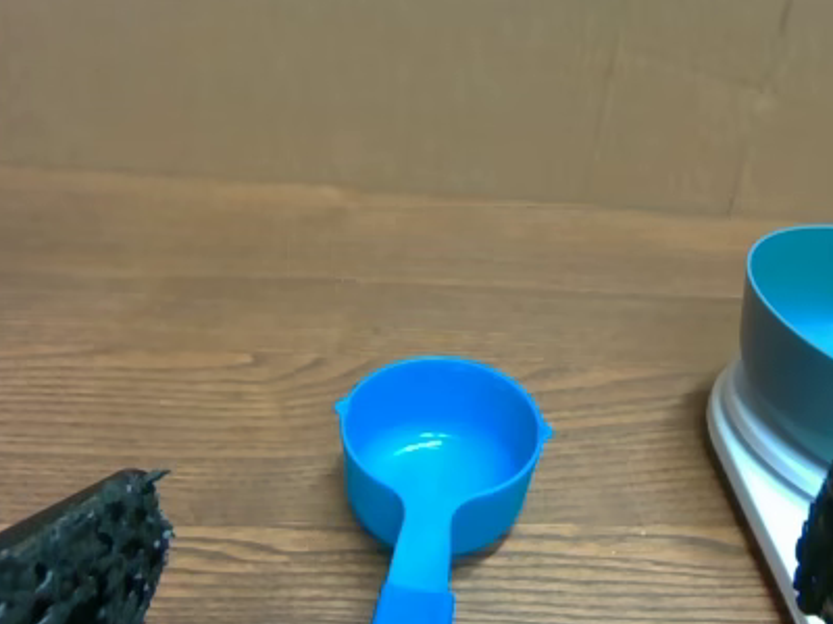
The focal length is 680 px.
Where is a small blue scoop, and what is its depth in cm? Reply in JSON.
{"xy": [444, 431], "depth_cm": 33.5}
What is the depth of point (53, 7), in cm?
50.6
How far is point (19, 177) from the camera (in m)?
0.552
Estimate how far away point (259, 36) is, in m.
0.535
